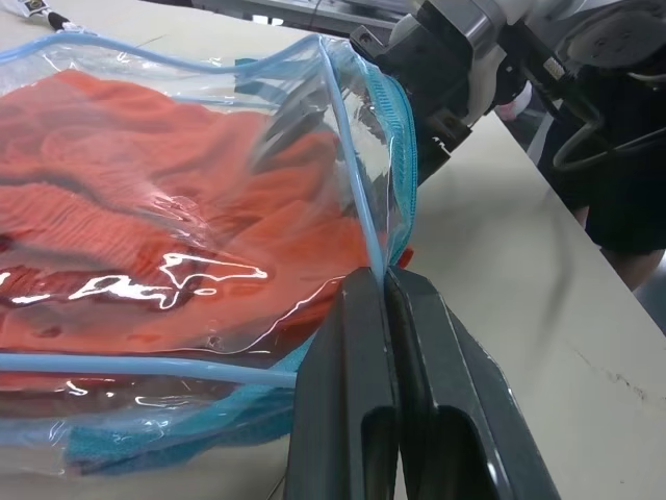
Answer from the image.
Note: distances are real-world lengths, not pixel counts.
1. For the log: distance between the point at (244, 232) and the point at (526, 279)? No need to be exact.
15 centimetres
2. What is the distance between the camera and the point at (244, 232)? No need to be exact.
15 centimetres
3. How far off is the point at (526, 279) from whoever took this picture? No need to be exact.
21 centimetres
4. Distance from the point at (122, 215) to the point at (205, 280)? No need to be exact.
5 centimetres
5. What's the distance to the point at (39, 147) from the camera position? No need to be exact.
17 centimetres
6. Say the depth of the point at (205, 280). No need to be exact.
13 centimetres
7. Depth reading at the point at (376, 52)? No need to be exact.
20 centimetres
8. Which of the point at (122, 215) or the point at (149, 465) is the shorter distance from the camera?
The point at (149, 465)
